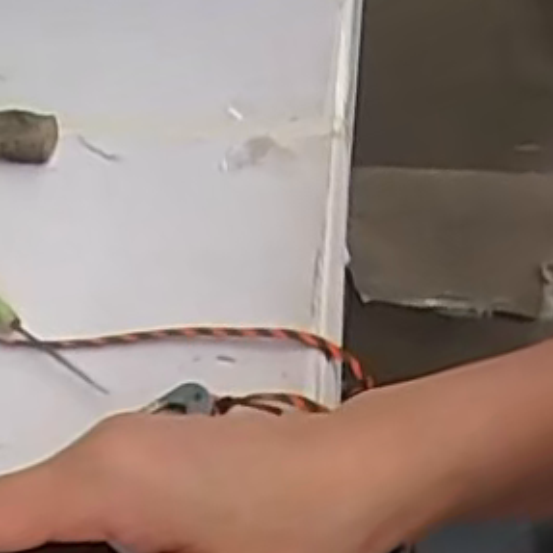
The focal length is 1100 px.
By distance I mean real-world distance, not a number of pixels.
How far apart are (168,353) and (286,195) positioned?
0.09 meters

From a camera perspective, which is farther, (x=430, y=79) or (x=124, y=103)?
(x=430, y=79)

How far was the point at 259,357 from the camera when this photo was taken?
1.330 ft

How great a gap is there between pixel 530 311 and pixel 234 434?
2.582ft

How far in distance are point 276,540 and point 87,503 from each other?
0.05 meters

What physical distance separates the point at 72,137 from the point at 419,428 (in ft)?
0.76

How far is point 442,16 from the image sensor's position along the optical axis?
79.9 cm

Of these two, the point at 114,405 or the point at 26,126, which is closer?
the point at 114,405

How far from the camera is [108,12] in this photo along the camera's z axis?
542 mm

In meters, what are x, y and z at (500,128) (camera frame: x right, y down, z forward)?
(0.182, -0.120, 0.899)

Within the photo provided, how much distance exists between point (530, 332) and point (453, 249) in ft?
0.56

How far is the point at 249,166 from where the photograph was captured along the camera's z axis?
0.47 metres

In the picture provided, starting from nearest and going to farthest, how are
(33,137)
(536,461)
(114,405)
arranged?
(536,461) < (114,405) < (33,137)

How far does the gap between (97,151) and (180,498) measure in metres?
0.23

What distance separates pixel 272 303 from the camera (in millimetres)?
423

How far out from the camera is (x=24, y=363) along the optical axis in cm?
41.0

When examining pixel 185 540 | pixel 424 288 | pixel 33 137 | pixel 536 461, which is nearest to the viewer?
pixel 185 540

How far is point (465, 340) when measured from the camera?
1.10 metres

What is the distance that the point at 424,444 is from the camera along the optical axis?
0.31 m

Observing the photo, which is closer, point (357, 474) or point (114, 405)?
point (357, 474)

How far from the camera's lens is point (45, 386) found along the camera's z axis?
40.2 centimetres

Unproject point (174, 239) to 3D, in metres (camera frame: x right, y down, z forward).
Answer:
(-0.041, -0.015, 0.454)

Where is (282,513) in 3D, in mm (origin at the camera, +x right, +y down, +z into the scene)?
(2, 62, 287)
